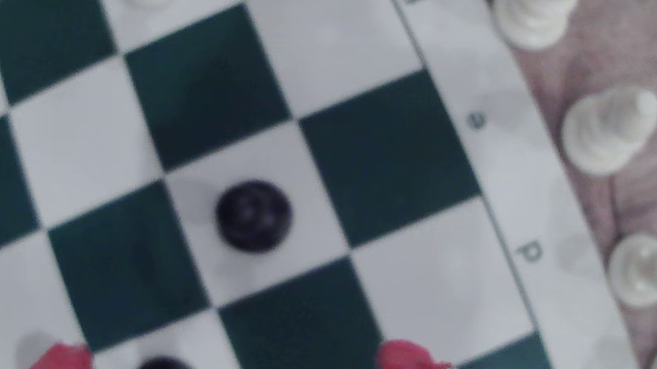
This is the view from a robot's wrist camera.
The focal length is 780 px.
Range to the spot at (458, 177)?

0.196 m

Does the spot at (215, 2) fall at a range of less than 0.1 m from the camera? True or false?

false

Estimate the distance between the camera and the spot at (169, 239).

0.198 m

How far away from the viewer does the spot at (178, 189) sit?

0.200 m

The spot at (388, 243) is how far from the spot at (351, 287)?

0.015 m

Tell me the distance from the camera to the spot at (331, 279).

0.194 m

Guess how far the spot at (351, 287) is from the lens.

0.194 m

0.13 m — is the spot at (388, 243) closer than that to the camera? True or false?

false

